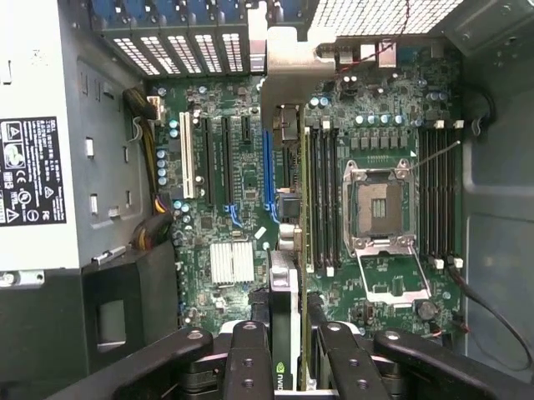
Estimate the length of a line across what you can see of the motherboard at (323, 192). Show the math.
True size ≈ 31.4 cm
Edge pixels: (160, 194), (460, 191)
Size in the image = sqrt((460 - 160)^2 + (194 - 191)^2) = 300 px
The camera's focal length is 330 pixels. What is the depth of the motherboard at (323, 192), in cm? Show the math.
Distance = focal length * true size / size in the image = 330 * 31.4 / 300 = 34.5 cm
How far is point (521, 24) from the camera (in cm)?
23.3
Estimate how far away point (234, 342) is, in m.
0.097
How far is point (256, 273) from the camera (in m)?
0.351
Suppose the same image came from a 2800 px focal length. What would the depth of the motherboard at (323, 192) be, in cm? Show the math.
Distance = focal length * true size / size in the image = 2800 * 31.4 / 300 = 293.1 cm
